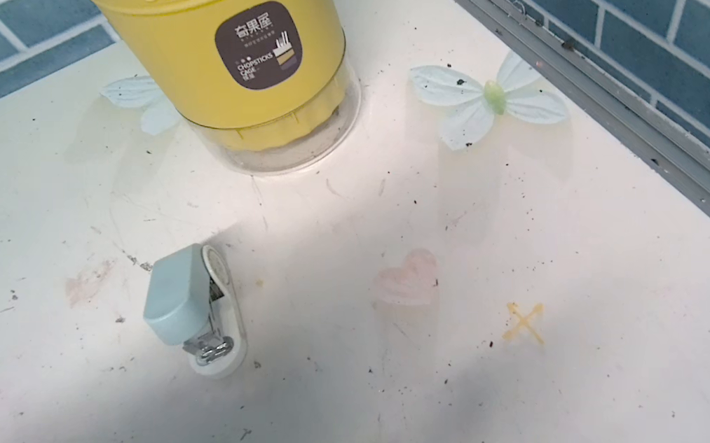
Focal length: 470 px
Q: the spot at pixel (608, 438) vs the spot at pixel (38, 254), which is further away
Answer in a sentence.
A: It would be the spot at pixel (38, 254).
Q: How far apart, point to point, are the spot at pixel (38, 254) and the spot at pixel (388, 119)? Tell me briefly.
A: Around 24.2 cm, point to point.
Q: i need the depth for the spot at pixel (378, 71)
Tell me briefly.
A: About 36.6 cm.
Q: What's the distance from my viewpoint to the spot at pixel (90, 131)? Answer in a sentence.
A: Its depth is about 41.2 cm.
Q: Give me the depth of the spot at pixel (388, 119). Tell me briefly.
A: Approximately 33.7 cm.
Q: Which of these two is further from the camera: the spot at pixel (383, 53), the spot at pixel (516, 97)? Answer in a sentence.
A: The spot at pixel (383, 53), it's more distant.
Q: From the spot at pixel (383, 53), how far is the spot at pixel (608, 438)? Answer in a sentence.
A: My estimate is 29.4 cm.
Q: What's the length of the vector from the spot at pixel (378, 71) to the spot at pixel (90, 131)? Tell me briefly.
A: Around 22.5 cm.
